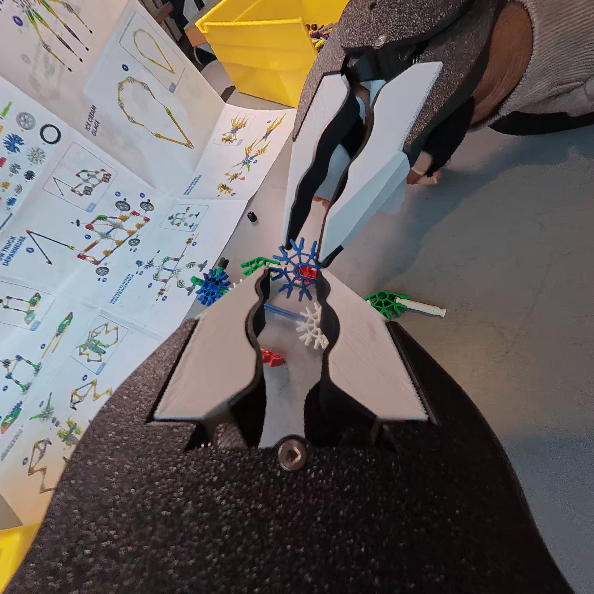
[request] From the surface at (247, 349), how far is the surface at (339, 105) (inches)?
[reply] Approximately 6 in.
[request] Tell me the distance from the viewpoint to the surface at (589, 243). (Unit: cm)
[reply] The camera is 17 cm from the surface at (589, 243).
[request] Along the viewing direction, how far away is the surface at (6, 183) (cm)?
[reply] 26 cm, roughly.
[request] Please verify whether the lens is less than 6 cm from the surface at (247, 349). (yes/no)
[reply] No
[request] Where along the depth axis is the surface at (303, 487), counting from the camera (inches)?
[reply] Around 2 in.
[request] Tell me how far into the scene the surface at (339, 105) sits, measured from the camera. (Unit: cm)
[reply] Maybe 14 cm.
